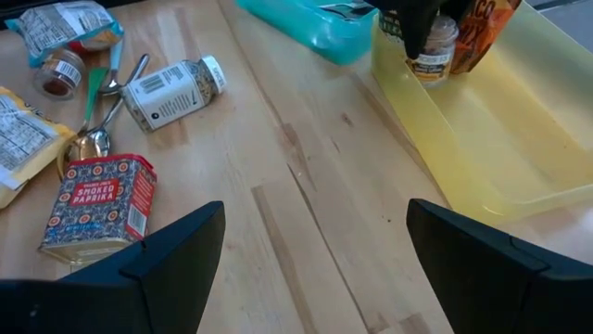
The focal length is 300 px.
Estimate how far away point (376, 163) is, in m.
0.309
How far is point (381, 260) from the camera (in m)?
0.254
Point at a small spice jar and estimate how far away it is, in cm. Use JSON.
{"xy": [58, 75], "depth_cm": 34.4}
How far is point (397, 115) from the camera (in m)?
0.344
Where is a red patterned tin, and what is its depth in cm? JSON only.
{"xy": [104, 202], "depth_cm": 24.1}
